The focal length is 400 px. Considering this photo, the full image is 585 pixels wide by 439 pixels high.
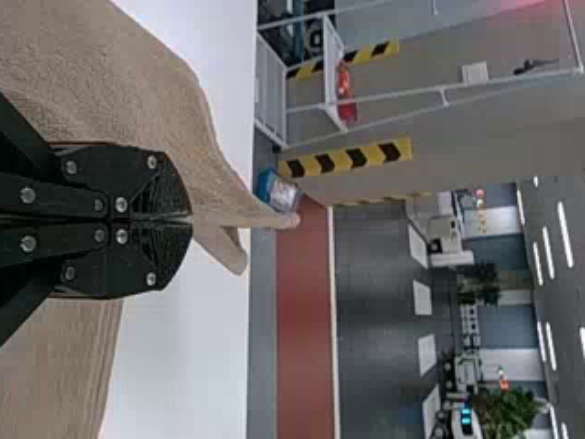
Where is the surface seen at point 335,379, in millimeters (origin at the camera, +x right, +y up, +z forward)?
(325, -1195, 2945)

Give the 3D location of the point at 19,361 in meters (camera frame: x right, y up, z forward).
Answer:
(-0.170, -0.088, 0.260)

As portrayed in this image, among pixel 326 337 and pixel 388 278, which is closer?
pixel 326 337

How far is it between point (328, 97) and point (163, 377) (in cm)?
175.4

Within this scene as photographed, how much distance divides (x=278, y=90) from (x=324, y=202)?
891 mm

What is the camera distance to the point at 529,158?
83.75 inches

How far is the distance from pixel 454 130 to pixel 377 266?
2.66m

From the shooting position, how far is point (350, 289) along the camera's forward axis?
350.8cm

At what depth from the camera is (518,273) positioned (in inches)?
495.14

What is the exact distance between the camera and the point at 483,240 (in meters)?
13.14

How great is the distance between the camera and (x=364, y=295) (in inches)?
152.36

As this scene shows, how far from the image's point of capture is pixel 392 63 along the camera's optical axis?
2199mm

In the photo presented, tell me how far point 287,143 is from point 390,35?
875 millimetres

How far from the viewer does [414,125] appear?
6.756 feet

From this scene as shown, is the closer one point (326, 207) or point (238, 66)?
point (238, 66)

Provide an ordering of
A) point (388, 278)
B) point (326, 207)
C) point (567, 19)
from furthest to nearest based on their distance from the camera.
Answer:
point (388, 278) > point (326, 207) > point (567, 19)

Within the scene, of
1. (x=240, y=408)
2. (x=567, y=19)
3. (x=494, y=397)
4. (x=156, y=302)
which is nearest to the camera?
(x=156, y=302)

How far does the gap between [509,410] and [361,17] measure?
825.7 cm

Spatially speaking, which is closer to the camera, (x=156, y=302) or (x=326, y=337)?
(x=156, y=302)

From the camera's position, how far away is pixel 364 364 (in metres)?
3.61

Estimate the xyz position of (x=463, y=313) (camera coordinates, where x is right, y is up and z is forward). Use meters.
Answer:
(5.842, -3.221, 13.107)

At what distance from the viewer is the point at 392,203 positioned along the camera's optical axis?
566.9cm

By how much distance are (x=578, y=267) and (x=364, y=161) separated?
6.58 m
